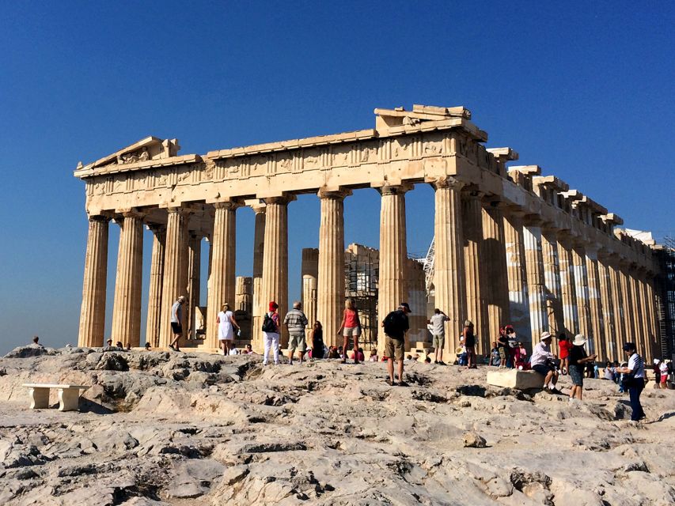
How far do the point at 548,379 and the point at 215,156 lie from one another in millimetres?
21677

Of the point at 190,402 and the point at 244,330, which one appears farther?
the point at 244,330

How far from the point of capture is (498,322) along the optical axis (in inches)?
1261

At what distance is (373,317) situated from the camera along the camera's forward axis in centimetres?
4250

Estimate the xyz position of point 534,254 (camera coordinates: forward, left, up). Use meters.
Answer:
(36.31, -9.57, -0.10)

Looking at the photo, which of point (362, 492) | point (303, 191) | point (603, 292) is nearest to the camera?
point (362, 492)

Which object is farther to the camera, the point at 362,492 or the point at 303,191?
the point at 303,191

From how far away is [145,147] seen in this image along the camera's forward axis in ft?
124

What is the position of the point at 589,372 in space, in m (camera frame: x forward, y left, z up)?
(27.73, -9.37, -4.45)

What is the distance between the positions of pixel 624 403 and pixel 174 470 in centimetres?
1232

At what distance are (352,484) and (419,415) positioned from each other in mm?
4990

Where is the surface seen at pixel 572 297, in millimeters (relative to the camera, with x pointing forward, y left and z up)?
(39438, -12400, -2359)

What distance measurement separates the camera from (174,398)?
44.2 ft

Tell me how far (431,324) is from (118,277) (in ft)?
63.3

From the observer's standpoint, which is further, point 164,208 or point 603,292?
point 603,292

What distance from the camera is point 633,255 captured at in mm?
49938

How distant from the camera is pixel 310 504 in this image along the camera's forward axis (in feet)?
24.1

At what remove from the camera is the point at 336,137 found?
3181 centimetres

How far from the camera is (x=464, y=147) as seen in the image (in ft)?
99.4

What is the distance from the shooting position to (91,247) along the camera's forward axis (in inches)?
1505

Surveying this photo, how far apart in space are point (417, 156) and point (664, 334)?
35.7 m

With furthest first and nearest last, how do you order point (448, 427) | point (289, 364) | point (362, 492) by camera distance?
point (289, 364)
point (448, 427)
point (362, 492)

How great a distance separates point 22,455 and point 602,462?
753cm
